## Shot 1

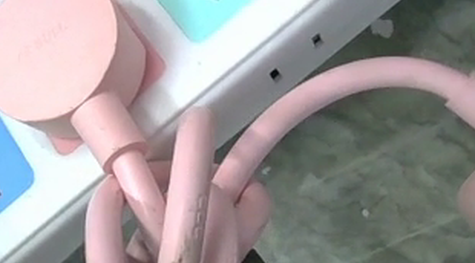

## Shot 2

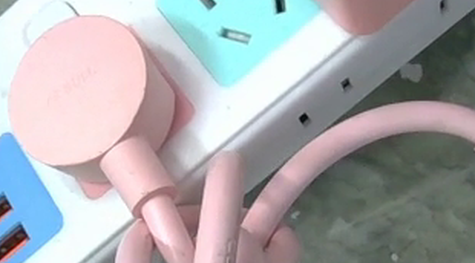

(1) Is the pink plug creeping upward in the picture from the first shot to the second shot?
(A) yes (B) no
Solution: (B) no
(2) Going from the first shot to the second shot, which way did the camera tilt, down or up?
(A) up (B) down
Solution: (A) up
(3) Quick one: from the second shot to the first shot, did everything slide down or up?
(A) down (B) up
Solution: (B) up
